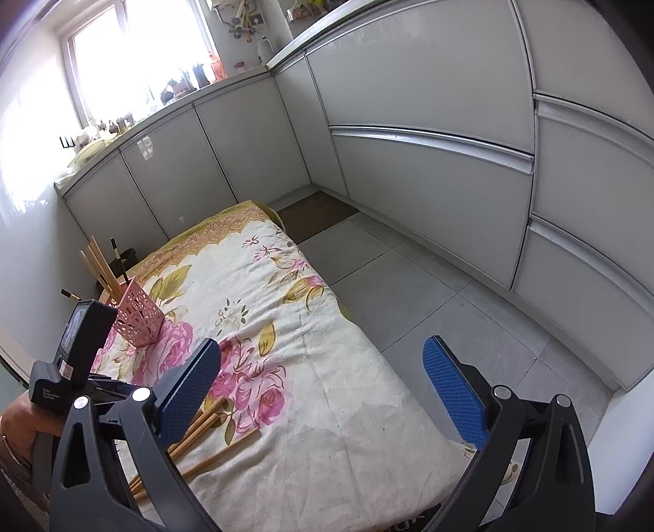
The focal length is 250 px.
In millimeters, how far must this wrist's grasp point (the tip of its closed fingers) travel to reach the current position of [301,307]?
199

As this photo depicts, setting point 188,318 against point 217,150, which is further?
point 217,150

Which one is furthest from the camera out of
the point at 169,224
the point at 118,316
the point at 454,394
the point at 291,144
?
the point at 291,144

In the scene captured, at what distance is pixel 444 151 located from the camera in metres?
0.460

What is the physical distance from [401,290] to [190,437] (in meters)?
0.637

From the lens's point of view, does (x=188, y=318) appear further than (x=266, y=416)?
Yes

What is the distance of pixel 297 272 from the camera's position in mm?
384

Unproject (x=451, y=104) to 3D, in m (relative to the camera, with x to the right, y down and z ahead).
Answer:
(0.250, -0.322, 0.362)

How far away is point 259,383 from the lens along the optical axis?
0.844ft

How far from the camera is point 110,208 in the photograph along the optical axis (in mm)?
864

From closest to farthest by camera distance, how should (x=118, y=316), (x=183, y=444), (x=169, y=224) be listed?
(x=183, y=444), (x=118, y=316), (x=169, y=224)

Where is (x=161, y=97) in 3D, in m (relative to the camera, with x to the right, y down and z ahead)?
(-1.059, -1.141, 1.110)

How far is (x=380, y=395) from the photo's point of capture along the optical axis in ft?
0.678

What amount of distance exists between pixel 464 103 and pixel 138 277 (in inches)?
34.19

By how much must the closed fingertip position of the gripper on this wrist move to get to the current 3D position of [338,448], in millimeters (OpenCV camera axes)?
(13, 117, 50)

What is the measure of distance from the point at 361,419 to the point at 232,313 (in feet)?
0.814

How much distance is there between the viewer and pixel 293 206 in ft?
4.424

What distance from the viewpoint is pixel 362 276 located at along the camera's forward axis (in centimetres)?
79.9

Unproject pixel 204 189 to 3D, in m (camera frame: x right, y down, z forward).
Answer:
(-0.566, -0.389, 1.073)

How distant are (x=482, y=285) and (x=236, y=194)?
1.124 meters

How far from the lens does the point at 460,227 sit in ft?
1.787

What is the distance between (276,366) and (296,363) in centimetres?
2.4

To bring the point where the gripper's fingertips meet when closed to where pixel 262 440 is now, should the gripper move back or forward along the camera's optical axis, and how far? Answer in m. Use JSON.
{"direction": "forward", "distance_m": 0.073}

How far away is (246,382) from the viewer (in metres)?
0.262

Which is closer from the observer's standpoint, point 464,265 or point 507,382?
point 507,382

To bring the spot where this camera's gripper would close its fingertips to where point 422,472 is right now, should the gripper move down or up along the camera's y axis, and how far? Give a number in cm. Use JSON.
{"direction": "down", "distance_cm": 12.3}

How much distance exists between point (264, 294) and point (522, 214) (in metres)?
0.484
